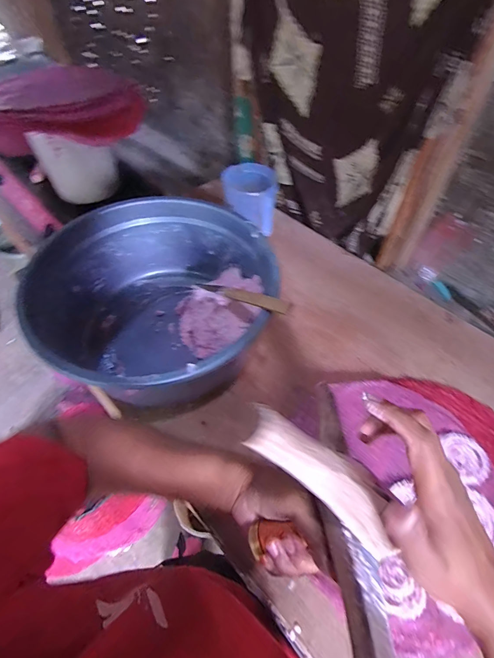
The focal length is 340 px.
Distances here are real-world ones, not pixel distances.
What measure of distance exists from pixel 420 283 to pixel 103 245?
0.786 metres

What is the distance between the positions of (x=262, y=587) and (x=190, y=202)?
646 millimetres

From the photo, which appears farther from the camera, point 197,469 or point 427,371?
point 427,371

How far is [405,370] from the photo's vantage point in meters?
0.654

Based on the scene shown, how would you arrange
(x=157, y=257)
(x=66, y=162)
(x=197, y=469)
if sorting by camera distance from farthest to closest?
(x=66, y=162)
(x=157, y=257)
(x=197, y=469)

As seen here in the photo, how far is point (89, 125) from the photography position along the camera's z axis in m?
0.869

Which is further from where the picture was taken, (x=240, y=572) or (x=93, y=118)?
(x=93, y=118)

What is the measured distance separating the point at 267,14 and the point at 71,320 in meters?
0.750

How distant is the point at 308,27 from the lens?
65.0 centimetres

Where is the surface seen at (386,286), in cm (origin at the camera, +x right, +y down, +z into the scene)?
(32.4, -9.9, 78.5)

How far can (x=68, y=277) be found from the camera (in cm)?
64.8

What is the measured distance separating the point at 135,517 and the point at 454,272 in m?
1.220

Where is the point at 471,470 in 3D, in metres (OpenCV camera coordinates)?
(0.351, 0.220, 0.530)

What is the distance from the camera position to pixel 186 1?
1063mm

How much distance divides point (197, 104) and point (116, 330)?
102.5 centimetres

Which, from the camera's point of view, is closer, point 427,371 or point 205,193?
point 427,371

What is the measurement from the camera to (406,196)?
2.484ft

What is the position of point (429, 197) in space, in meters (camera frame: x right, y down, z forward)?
(0.418, -0.301, 0.773)

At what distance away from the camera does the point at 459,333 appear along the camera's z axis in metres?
0.701

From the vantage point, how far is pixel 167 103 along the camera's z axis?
1318 mm

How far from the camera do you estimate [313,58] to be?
68.1 centimetres

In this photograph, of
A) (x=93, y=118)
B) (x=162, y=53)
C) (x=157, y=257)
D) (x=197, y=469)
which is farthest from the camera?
(x=162, y=53)

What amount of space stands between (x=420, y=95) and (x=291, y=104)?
0.297 metres
